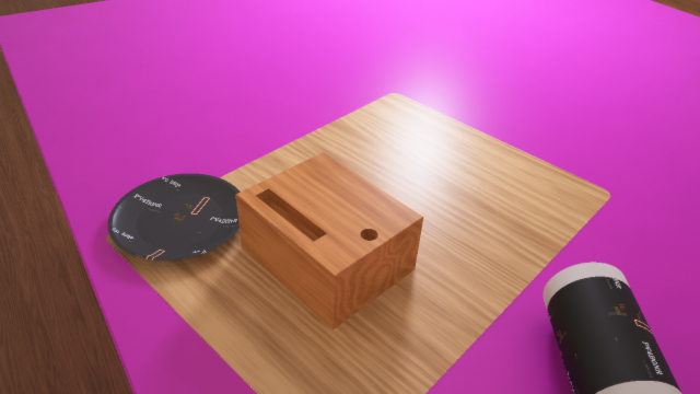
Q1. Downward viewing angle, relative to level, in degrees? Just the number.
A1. 39

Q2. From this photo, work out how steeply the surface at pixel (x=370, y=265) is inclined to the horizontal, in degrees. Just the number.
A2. 90

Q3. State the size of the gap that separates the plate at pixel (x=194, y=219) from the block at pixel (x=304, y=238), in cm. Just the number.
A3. 0.9

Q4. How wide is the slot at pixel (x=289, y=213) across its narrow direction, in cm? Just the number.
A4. 1.5

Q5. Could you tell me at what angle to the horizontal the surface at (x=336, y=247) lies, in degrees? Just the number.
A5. 0

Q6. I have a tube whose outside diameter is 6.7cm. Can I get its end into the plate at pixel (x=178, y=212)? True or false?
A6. True.

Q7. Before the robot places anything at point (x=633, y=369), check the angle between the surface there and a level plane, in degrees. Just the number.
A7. 12

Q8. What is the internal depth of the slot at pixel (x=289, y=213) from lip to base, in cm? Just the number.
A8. 1.2

